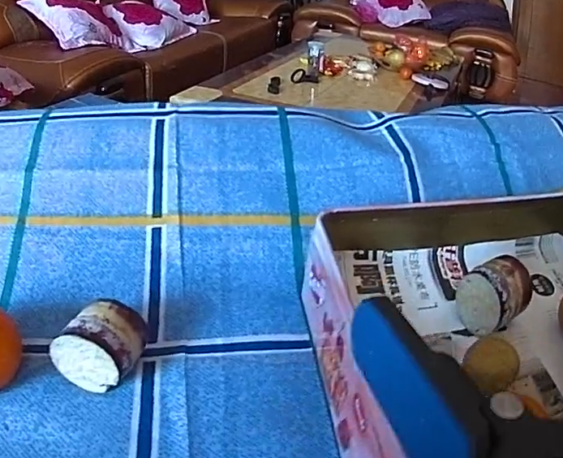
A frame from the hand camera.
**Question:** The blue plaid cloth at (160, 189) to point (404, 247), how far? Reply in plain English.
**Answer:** Straight-line distance, the blue plaid cloth at (160, 189) to point (404, 247): 5.7 inches.

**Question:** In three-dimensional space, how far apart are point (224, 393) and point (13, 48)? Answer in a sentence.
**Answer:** The straight-line distance between point (224, 393) and point (13, 48) is 84.4 inches.

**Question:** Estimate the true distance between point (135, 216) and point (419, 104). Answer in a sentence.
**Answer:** A straight line from point (135, 216) to point (419, 104) would be 56.4 inches long.

